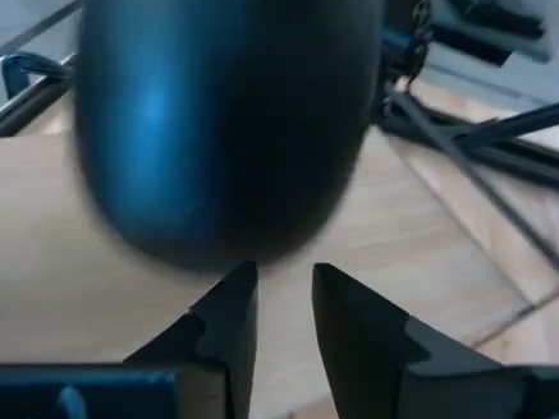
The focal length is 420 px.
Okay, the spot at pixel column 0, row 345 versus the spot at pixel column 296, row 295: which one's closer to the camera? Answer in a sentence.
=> Depth-wise, of the spot at pixel column 0, row 345 and the spot at pixel column 296, row 295, the nearer is the spot at pixel column 0, row 345.
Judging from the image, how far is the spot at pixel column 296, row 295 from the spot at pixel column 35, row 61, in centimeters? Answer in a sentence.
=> The spot at pixel column 35, row 61 lies at a distance from the spot at pixel column 296, row 295 of about 44.6cm.
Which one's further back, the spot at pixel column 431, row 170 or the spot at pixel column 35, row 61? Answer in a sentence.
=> Between the spot at pixel column 35, row 61 and the spot at pixel column 431, row 170, the one that lies farther from the camera is the spot at pixel column 431, row 170.
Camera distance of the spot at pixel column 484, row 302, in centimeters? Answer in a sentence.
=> By my estimate, the spot at pixel column 484, row 302 is 24.5cm from the camera.
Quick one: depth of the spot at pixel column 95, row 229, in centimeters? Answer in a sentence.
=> The estimated depth of the spot at pixel column 95, row 229 from the camera is 21.2cm.
